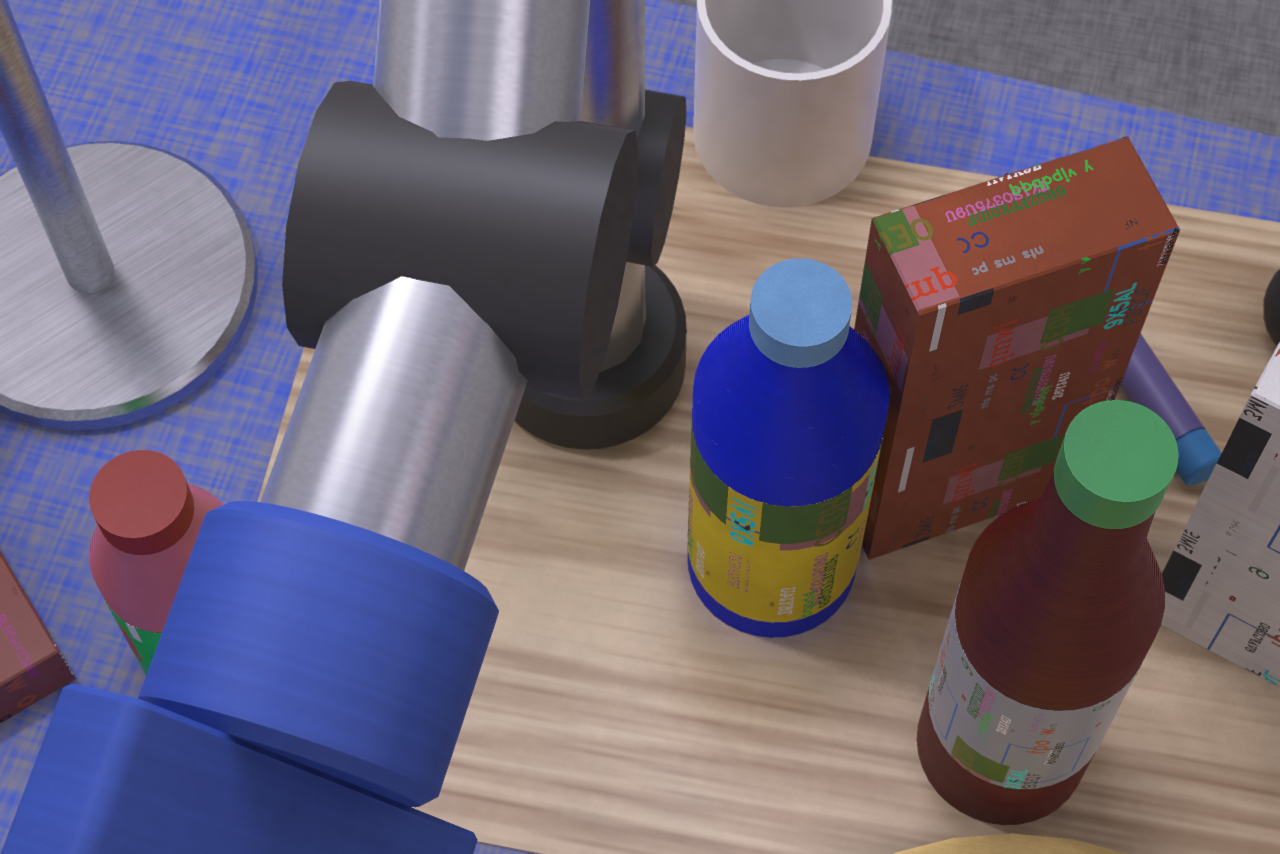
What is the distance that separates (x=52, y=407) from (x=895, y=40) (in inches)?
41.15

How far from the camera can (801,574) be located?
778mm

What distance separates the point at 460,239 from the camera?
0.451 m

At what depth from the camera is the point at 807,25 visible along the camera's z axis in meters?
0.916

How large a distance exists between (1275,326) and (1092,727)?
0.704 ft

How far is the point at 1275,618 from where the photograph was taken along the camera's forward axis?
778 mm

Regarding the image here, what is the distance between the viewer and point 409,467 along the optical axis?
44.6cm

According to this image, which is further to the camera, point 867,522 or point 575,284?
point 867,522

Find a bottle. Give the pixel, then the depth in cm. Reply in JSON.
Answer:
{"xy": [784, 454], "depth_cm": 70.5}

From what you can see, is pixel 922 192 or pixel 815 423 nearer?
pixel 815 423

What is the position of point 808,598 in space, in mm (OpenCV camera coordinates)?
(59, 60, 799)

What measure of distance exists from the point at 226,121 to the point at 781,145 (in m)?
0.231

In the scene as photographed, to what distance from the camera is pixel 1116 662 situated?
67.0 centimetres

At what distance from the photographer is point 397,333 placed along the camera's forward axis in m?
0.452

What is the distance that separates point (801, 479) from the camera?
2.332 ft

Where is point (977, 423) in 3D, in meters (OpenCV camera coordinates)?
(0.113, -0.001, 0.766)

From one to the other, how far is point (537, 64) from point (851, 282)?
44.6 centimetres

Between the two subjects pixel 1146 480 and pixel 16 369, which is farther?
pixel 16 369
